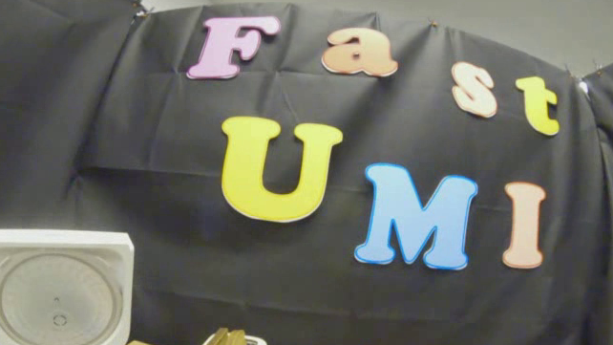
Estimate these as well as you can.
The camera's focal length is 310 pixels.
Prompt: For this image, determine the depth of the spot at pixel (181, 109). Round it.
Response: 97 centimetres

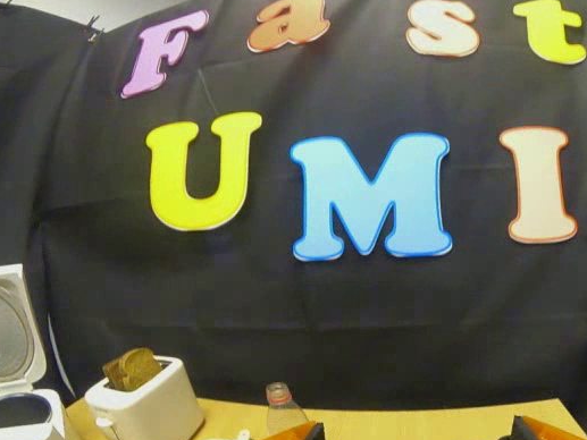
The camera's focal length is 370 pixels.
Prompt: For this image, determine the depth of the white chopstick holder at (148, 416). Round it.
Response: 48 centimetres

